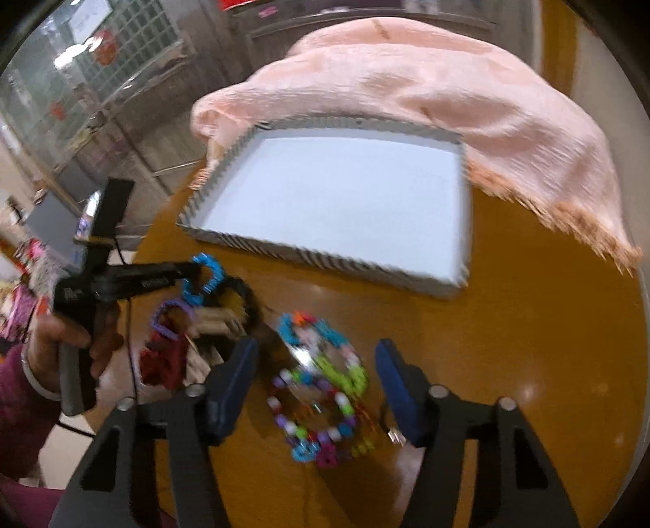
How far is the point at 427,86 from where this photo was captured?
247mm

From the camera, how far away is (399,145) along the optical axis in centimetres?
30.2

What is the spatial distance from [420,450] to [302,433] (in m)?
0.097

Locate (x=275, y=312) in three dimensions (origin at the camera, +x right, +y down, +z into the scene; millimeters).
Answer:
(-38, 33, 238)

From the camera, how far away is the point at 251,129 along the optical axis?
14.13 inches

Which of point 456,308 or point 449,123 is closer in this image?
point 456,308

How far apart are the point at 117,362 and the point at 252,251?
0.256 meters

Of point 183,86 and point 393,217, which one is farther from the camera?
point 183,86

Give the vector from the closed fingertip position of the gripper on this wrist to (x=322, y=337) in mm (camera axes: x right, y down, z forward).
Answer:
(6, 15, 81)

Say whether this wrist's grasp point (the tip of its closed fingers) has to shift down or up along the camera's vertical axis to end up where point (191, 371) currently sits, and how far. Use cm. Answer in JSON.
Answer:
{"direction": "down", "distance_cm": 2.5}

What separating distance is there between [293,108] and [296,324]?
316 millimetres

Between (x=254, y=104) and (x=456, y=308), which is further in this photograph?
(x=254, y=104)

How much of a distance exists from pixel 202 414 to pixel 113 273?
0.152 metres

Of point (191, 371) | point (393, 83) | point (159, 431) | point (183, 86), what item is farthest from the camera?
point (183, 86)

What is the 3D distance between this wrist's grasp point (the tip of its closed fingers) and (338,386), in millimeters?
76

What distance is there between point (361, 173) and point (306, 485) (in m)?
0.342

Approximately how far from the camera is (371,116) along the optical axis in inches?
11.43

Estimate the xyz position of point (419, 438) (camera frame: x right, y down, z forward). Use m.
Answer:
(0.032, 0.050, 0.060)

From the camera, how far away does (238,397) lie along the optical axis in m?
0.081

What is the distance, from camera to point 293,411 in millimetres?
187

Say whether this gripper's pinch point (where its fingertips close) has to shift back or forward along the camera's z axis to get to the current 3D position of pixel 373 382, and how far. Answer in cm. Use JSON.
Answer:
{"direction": "forward", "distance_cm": 5.8}

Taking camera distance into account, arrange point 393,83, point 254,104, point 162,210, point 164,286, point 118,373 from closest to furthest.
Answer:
point 164,286 → point 118,373 → point 393,83 → point 254,104 → point 162,210

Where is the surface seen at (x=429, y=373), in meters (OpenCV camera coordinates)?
(0.094, 0.079, 0.178)

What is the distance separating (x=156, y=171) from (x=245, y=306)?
1232mm

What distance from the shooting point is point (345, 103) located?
0.283 metres

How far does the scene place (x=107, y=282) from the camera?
14.0 cm

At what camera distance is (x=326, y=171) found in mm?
309
